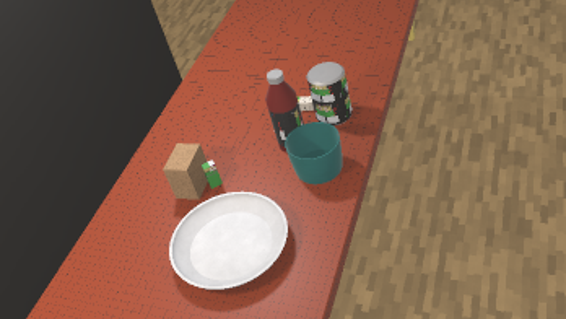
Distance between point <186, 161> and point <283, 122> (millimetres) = 196
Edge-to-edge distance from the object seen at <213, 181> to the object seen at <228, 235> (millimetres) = 50
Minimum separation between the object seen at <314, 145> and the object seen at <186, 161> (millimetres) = 165
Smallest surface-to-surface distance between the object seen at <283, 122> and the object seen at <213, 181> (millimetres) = 134
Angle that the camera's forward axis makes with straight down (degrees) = 48
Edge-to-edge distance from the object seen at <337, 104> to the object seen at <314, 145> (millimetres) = 63
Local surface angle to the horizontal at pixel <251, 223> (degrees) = 1
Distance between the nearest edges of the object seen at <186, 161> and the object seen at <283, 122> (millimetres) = 143
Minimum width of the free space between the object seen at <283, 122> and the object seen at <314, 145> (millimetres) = 15
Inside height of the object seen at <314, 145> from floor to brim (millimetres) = 65
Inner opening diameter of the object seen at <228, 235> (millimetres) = 199
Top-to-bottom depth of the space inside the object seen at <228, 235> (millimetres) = 21
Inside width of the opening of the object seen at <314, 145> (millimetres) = 96
